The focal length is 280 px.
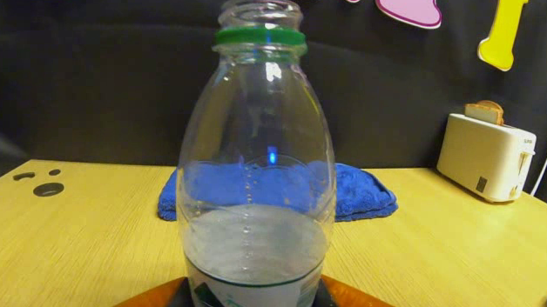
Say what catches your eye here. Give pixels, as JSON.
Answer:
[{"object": "water bottle", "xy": [254, 201]}]

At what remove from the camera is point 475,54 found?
450 mm

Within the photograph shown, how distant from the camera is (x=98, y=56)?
327mm

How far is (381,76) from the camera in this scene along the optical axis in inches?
17.34

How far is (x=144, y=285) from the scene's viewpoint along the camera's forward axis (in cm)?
21.0

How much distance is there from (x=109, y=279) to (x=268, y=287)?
20.9cm

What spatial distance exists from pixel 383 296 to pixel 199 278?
213mm

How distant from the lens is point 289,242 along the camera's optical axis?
8.9 cm

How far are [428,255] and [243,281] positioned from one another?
296mm

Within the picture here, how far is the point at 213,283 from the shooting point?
89 millimetres

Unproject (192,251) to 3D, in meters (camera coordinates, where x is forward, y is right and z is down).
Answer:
(0.093, -0.029, 0.040)

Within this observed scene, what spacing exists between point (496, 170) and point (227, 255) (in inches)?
21.13

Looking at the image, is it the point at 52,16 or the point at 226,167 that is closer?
the point at 226,167

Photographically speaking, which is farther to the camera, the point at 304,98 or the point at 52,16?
the point at 52,16

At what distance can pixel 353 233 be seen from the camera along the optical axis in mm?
335

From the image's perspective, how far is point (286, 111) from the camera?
0.084 m

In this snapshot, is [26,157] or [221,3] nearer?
[221,3]

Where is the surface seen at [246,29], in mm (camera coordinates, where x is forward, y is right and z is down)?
(81, -8, -45)
